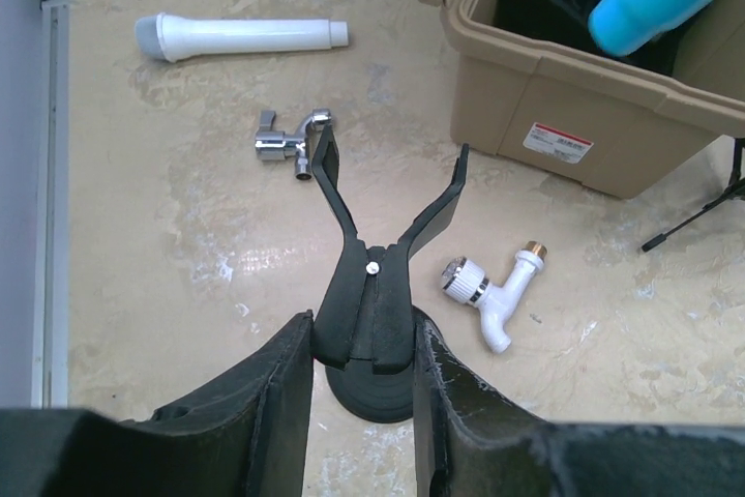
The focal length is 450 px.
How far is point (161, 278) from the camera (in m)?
0.432
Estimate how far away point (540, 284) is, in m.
0.428
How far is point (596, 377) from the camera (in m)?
0.400
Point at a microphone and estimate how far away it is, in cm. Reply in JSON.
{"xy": [174, 38], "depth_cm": 47.9}
